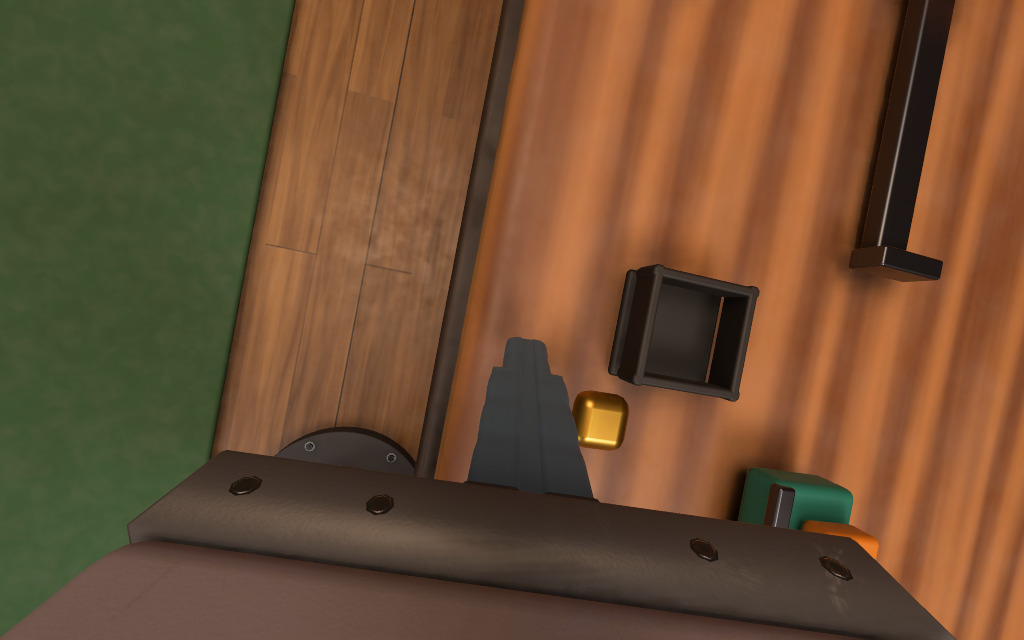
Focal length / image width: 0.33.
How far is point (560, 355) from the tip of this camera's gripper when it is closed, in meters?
0.042

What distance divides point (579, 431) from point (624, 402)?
2.8 cm

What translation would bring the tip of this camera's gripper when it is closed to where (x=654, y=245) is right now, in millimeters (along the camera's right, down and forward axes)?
(89, -72, 43)

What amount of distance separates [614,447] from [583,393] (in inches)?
1.24

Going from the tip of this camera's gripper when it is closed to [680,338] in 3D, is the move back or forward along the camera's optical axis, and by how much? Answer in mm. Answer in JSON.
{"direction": "forward", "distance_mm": 38}

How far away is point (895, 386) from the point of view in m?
0.288

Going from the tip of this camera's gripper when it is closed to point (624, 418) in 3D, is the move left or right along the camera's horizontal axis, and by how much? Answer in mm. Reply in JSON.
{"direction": "right", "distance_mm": 51}

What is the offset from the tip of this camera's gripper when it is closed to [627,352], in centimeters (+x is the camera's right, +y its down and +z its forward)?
(6.3, -0.2, 1.6)

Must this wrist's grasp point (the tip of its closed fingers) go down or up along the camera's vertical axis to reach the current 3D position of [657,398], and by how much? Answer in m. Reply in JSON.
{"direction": "down", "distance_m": 0.032}

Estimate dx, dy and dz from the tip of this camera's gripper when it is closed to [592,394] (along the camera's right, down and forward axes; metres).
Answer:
(0.035, 0.017, -0.016)

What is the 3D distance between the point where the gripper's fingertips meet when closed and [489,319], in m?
0.041

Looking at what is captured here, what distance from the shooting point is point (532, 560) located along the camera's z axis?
0.060 m

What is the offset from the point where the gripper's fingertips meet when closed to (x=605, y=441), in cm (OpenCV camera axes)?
(4.1, 4.0, -1.8)

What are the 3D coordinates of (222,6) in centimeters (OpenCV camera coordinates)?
(-73.4, -79.5, 94.3)

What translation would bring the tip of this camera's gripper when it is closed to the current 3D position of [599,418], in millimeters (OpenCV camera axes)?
(38, 28, -19)

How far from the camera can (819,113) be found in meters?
0.267

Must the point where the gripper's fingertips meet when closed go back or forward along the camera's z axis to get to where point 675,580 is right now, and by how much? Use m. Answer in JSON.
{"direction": "back", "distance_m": 0.147}

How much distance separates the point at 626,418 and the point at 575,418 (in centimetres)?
2.7

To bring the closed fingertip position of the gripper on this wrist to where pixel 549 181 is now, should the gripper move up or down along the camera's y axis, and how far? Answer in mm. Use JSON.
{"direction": "up", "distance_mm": 109}

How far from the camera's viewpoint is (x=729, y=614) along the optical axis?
0.057 metres
